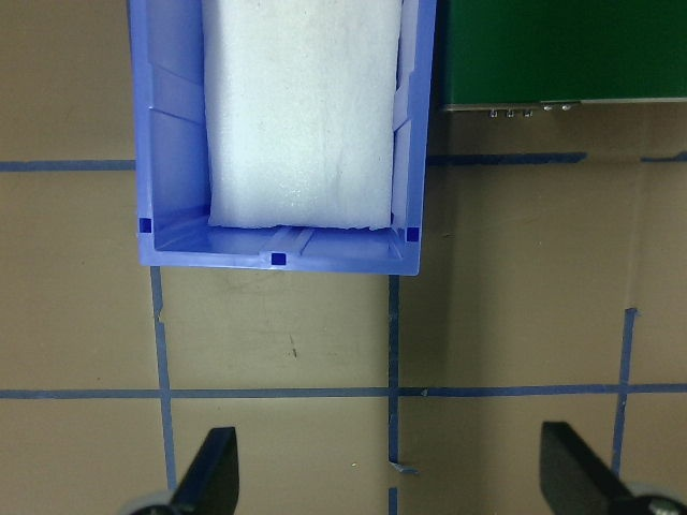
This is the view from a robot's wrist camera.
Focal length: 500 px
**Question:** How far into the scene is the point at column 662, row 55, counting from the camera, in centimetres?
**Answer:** Close to 39.1 centimetres.

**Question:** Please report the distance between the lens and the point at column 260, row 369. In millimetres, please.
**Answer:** Around 521 millimetres.

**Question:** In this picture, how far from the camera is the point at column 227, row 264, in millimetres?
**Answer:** It's roughly 355 millimetres from the lens.

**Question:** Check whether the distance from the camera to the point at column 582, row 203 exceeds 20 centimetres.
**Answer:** yes

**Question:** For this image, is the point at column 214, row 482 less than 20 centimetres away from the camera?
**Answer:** yes

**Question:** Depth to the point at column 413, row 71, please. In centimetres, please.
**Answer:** I'd say 34.4 centimetres.

